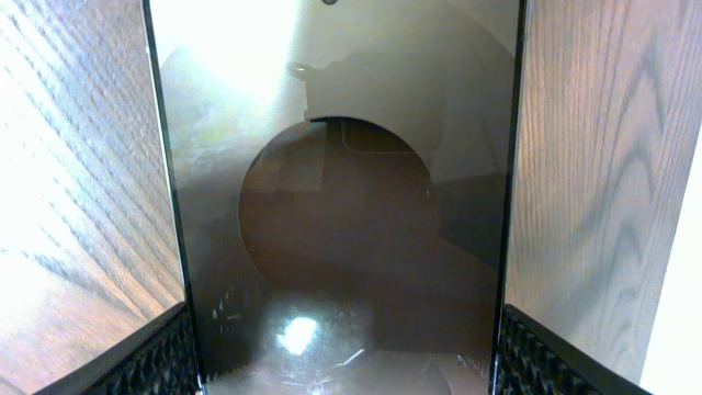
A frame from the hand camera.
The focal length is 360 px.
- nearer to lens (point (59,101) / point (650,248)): point (59,101)
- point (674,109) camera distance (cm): 35.0
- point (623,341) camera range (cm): 59.0
